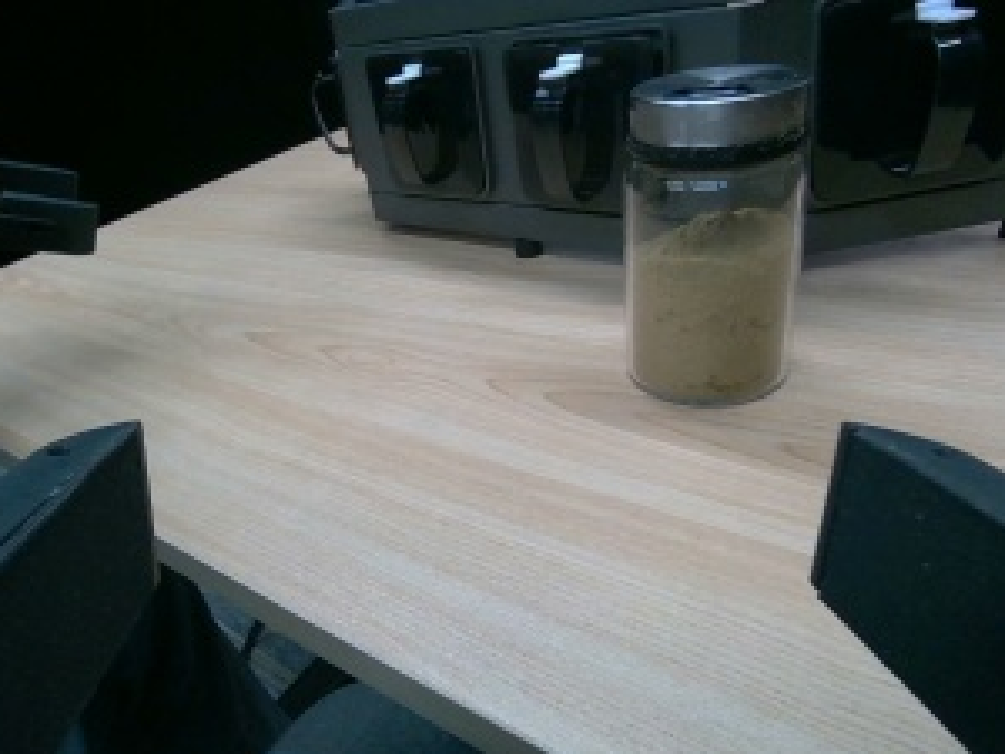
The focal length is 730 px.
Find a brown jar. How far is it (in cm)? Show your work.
Location: (715, 236)
Edge pixels: (623, 230), (800, 236)
Size in pixels = √((800 - 623)² + (236 - 230)²) = 177 px
Real size ≈ 5.0 cm
Depth = focal length × real size / size in pixels = 730 × 5.0 / 177 = 20.6 cm
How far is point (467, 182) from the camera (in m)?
0.37
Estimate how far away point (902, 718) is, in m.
0.14
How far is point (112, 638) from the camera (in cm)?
8.0
